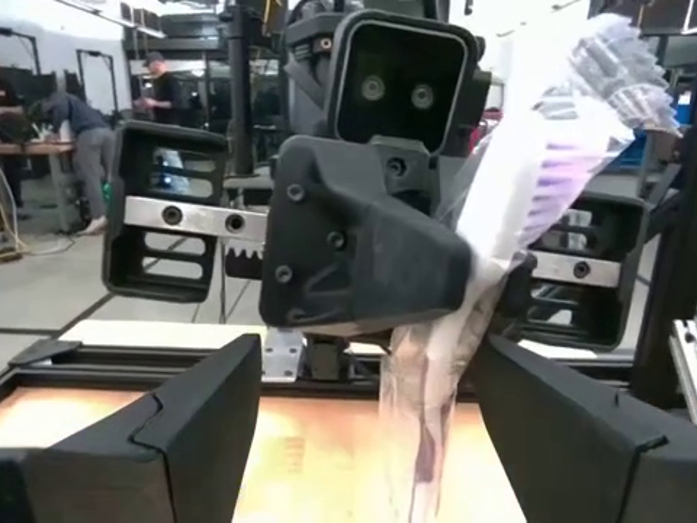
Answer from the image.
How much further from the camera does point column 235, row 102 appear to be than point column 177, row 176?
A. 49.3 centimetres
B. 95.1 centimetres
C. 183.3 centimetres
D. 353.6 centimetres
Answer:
B
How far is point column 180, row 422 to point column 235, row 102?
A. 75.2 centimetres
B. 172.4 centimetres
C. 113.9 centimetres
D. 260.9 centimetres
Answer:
C
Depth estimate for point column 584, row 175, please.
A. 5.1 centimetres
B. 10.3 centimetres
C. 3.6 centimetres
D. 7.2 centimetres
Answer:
D
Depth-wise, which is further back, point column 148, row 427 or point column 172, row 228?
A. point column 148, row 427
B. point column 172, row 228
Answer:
B
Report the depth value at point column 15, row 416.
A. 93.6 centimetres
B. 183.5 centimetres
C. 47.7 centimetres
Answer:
C
